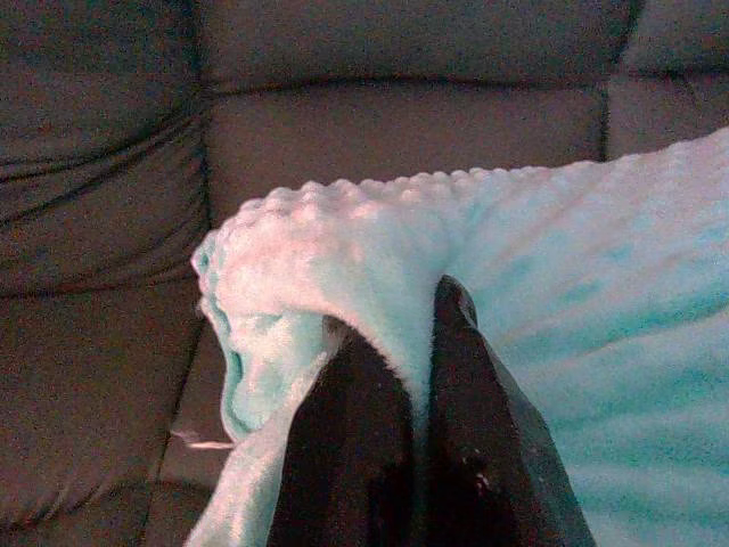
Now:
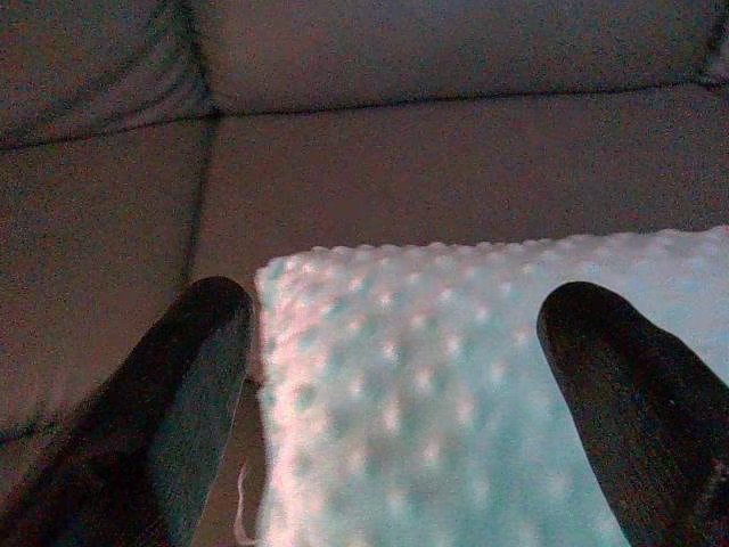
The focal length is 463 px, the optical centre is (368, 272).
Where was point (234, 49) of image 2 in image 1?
hidden
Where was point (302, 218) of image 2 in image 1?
hidden
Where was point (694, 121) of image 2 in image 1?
hidden
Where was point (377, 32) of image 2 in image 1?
hidden
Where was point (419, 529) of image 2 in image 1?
out of view
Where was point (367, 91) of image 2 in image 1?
hidden
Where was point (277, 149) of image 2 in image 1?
hidden
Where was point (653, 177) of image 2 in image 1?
hidden
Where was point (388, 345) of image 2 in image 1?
hidden
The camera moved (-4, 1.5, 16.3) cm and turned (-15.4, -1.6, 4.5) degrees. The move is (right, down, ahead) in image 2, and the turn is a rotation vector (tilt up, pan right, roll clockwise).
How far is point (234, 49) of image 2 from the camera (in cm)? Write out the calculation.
Same point in image 1: hidden, so can't triangulate
Depth ≈ 43.0 cm
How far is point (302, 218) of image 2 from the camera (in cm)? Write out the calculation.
Same point in image 1: hidden, so can't triangulate
Depth ≈ 37.1 cm
